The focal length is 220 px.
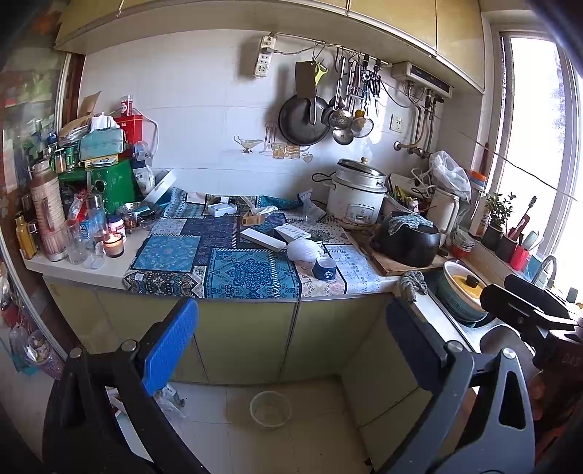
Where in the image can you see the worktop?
(82, 272)

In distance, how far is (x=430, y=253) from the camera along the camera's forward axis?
2.276 feet

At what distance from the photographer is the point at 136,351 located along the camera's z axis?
6.3cm

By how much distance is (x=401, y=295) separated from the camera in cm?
61.9

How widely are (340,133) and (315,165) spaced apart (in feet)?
0.646

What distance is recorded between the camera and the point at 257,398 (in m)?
0.770

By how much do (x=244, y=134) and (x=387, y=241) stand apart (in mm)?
731

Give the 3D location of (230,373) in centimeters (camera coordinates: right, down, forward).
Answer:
(-27.3, 60.7, 82.3)

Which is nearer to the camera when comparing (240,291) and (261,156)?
(240,291)

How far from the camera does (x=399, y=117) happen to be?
3.142 ft

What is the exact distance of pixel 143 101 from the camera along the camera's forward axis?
2.312 ft

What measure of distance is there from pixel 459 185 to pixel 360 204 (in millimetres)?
478

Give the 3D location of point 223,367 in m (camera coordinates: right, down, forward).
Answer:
(-0.287, 0.553, 0.788)

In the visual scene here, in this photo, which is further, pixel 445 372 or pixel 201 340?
pixel 201 340

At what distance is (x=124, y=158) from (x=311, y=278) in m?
0.850

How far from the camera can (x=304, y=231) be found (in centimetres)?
80.8

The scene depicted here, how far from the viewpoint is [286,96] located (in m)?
0.842

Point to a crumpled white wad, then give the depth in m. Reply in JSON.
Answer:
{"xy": [305, 250], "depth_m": 0.656}

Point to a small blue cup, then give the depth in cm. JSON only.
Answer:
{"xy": [324, 268], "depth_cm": 61.3}

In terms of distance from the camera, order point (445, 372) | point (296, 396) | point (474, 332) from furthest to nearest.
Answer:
point (296, 396) → point (474, 332) → point (445, 372)
